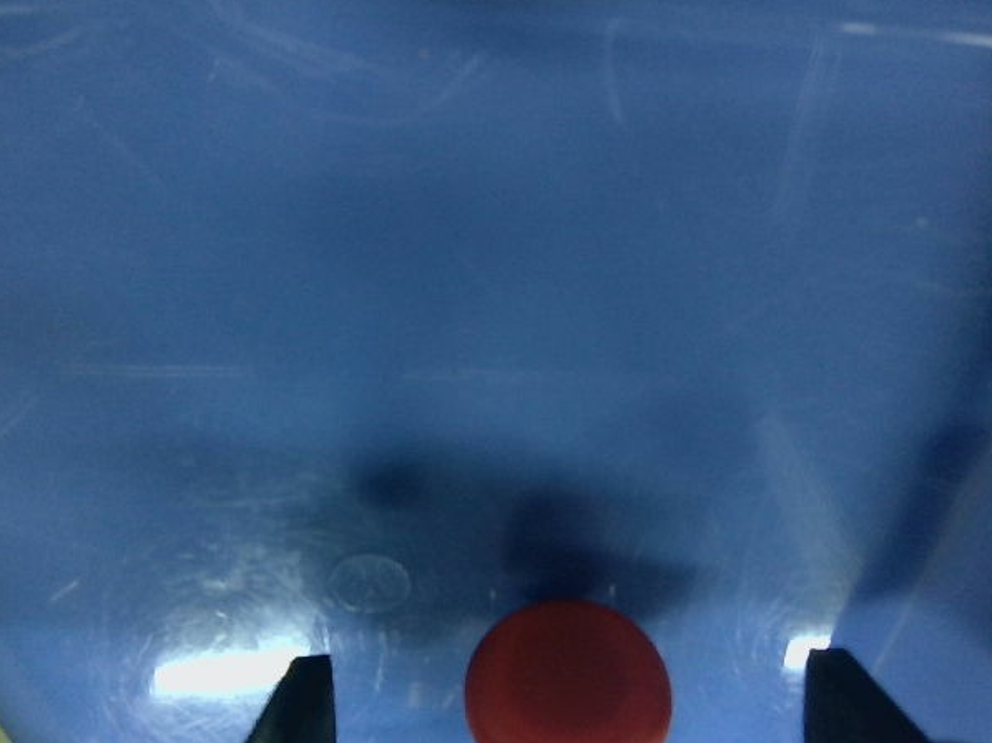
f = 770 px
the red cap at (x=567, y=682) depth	14.2 cm.
